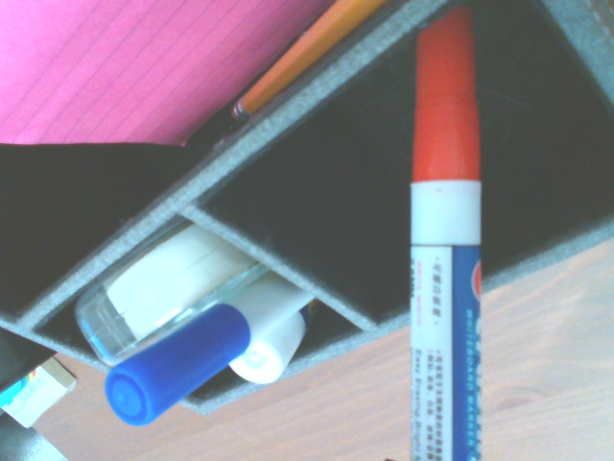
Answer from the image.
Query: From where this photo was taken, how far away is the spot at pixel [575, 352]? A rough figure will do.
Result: 10 inches
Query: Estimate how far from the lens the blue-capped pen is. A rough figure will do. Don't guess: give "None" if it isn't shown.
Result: 6 inches
